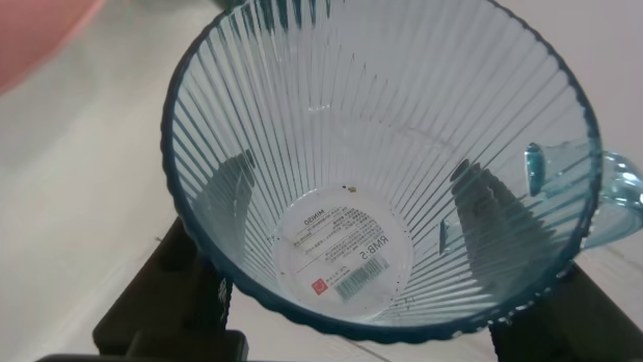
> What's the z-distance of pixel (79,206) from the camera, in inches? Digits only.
13.4
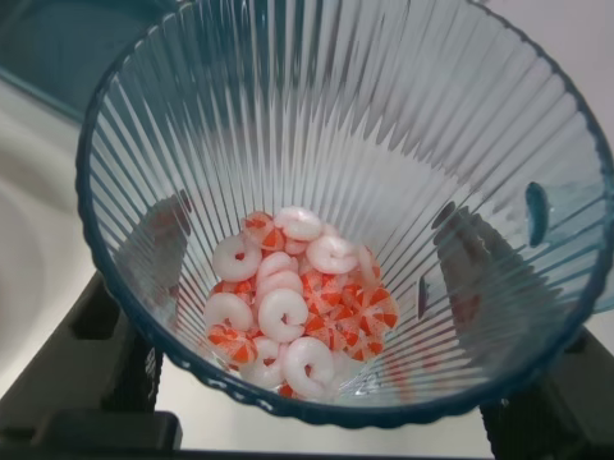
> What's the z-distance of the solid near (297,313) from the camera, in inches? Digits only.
5.1
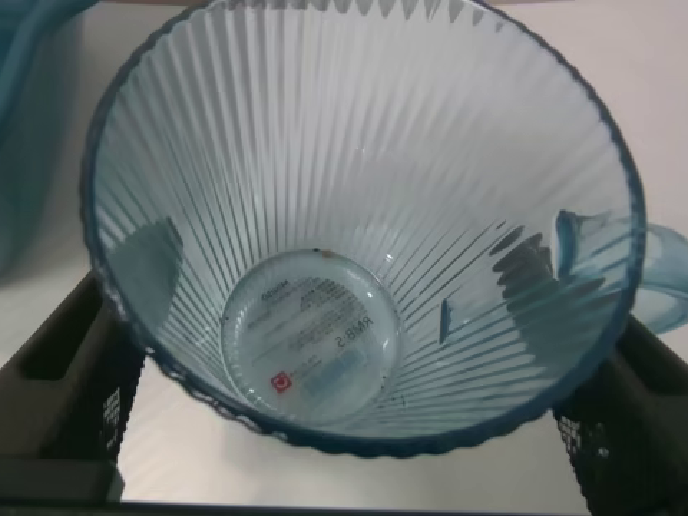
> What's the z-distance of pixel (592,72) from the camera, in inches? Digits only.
10.1
